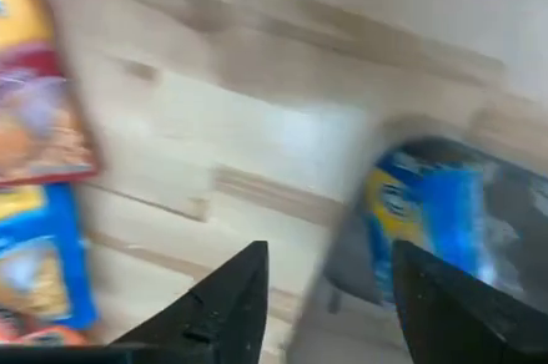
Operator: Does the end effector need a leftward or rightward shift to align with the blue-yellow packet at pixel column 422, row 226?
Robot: Confirmed: right.
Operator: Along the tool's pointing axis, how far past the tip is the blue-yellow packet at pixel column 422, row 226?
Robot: Approximately 111 millimetres.
